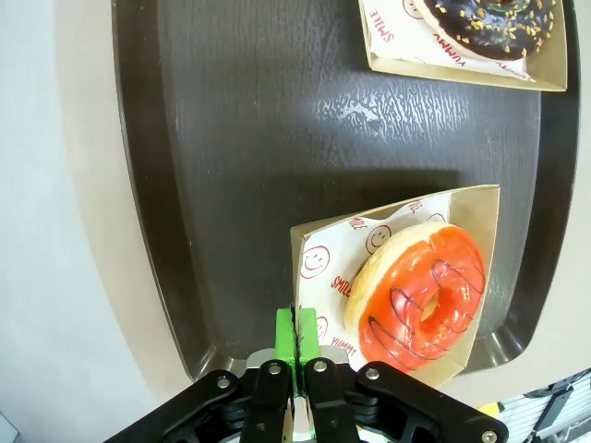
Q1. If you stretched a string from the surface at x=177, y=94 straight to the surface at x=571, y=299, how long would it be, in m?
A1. That's roughly 0.376 m.

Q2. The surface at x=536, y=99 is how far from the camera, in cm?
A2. Estimated at 17.3 cm.

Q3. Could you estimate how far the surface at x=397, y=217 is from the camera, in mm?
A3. Its depth is about 162 mm.

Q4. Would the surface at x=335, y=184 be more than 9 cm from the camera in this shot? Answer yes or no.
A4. yes

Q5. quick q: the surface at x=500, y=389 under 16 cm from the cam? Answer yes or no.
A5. no

